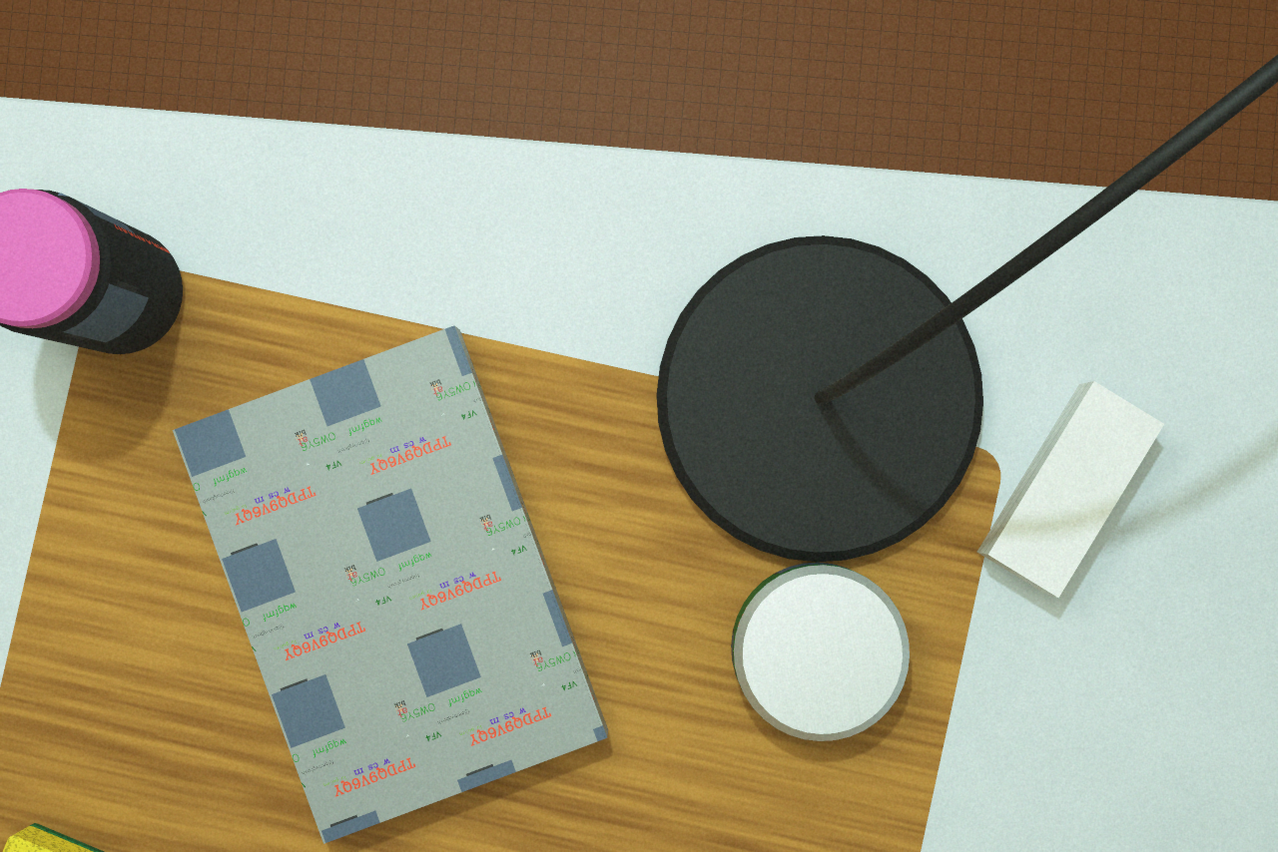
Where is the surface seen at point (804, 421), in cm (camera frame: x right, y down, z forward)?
(8.1, -0.2, 86.9)

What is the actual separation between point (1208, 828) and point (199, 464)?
0.532 meters

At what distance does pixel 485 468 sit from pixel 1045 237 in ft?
1.127

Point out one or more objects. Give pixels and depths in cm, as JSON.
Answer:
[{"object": "block", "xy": [1070, 488], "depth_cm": 85.6}, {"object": "can", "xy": [820, 651], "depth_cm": 84.9}]

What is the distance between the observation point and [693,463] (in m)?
0.869

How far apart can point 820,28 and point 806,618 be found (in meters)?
0.978

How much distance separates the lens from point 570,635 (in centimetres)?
86.7

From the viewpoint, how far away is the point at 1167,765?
88.2 cm

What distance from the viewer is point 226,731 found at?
884mm

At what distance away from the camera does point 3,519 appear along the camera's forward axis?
2.911ft

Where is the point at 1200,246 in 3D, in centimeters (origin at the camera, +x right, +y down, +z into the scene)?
(28.3, -9.0, 88.9)

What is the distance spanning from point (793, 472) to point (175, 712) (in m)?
0.332

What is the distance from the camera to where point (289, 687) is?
85.7cm

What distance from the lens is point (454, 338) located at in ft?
2.827

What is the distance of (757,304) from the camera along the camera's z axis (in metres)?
0.871
